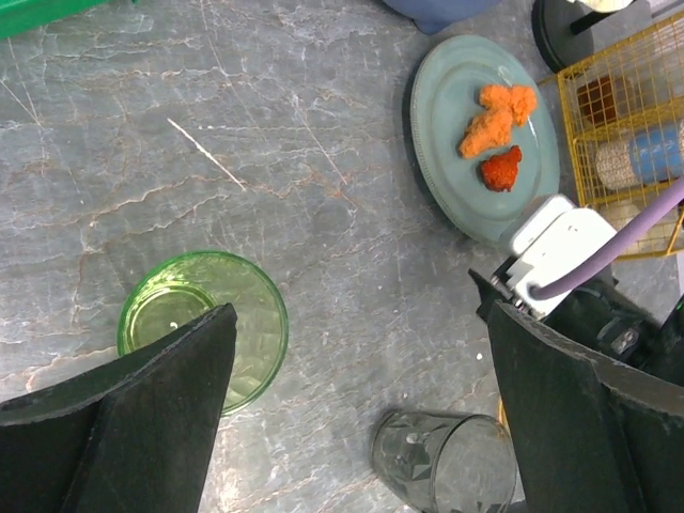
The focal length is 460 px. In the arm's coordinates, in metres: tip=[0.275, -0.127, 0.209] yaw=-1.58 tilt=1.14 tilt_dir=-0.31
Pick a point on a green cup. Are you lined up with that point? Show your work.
Green cup: at (187, 305)
Where the gripper would land if lowered straight down: (203, 327)
Offset right in the picture ≈ -0.012 m
Offset up in the picture ≈ 0.015 m
Picture right, in the arm's axes = (cos(yaw), sin(yaw)) = (cos(-1.58), sin(-1.58)) = (-0.009, -1.000)
Picture up, in the arm's axes = (-sin(yaw), cos(yaw)) = (1.000, -0.009)
Move = offset right × picture right + offset up × picture up = -0.012 × (-0.009, -1.000) + 0.015 × (1.000, -0.009) = (0.015, 0.012) m
Target = tip + move = (0.275, -0.127) + (0.015, 0.012) = (0.290, -0.115) m
Distance to move = √(0.015² + 0.012²) = 0.019 m
Lined up (within 0.02 m)? 0.019 < 0.02, so yes
